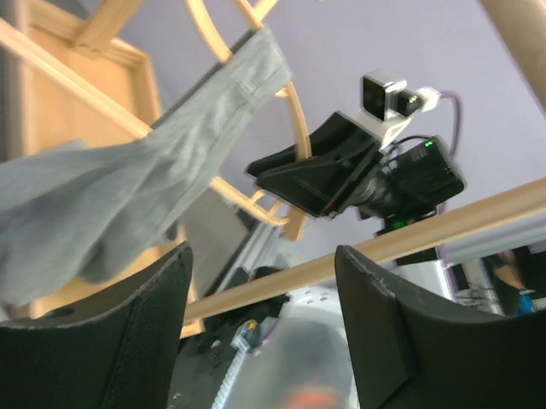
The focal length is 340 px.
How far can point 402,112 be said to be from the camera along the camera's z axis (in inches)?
13.24

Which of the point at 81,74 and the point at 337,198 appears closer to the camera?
the point at 337,198

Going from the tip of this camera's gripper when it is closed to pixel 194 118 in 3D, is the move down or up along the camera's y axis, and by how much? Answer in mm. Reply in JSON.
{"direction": "up", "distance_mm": 82}

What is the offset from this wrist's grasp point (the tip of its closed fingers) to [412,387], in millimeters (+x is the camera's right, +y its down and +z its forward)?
(34, 22, -75)

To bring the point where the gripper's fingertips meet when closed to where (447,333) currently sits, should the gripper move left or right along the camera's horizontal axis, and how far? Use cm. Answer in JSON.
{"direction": "right", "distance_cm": 3.4}

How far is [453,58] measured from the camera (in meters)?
0.621

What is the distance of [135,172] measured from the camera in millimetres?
257

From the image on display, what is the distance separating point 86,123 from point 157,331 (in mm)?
589

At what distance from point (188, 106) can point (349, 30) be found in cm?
54.4

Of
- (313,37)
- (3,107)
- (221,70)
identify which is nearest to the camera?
(221,70)

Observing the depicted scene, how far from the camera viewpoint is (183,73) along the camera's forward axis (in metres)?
0.799

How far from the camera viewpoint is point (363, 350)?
11.0cm

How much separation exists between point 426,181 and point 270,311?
0.351m

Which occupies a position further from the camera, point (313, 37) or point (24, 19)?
point (313, 37)

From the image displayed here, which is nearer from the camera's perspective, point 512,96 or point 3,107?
point 3,107

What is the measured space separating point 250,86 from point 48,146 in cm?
42.5

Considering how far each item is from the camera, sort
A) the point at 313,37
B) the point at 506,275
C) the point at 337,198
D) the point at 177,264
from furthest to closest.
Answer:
the point at 506,275
the point at 313,37
the point at 337,198
the point at 177,264

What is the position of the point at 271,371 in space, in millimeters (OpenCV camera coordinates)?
(-5, 347, 701)

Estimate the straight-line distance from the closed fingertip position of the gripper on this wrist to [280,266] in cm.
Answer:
74.2

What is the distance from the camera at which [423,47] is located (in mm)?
628

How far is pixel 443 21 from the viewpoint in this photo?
599 millimetres

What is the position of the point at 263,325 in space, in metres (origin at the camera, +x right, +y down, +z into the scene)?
(-0.024, 0.263, 0.734)

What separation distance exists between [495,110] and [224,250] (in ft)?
2.021

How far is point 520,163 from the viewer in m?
0.675

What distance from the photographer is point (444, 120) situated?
0.679m

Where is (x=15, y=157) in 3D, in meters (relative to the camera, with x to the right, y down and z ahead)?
(-0.354, -0.068, 0.454)

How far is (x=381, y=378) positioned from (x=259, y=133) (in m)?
0.761
